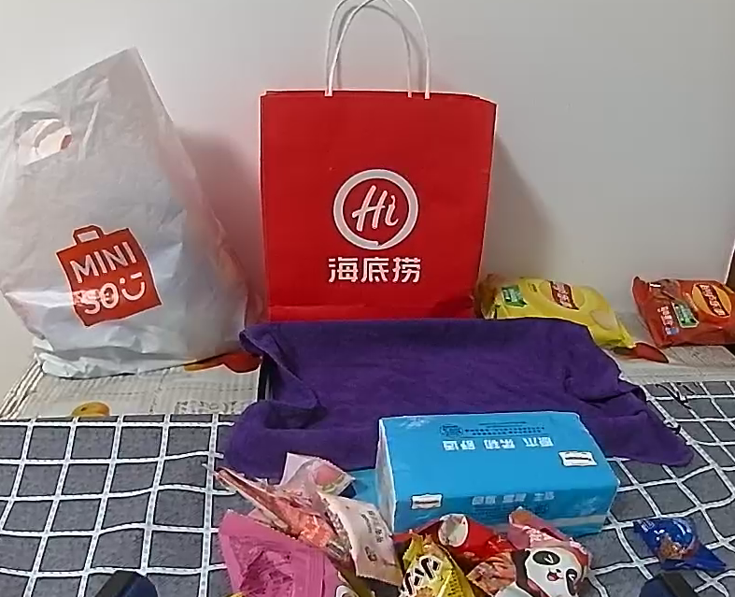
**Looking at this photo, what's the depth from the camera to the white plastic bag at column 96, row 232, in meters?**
around 0.502m

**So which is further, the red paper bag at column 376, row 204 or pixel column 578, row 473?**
the red paper bag at column 376, row 204

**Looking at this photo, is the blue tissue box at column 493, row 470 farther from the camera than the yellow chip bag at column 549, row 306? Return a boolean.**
false

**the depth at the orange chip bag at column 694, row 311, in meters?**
around 0.694m

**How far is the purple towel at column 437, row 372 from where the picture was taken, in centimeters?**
around 57.5cm

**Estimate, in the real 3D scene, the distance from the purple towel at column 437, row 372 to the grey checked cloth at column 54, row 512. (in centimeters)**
around 38.2cm

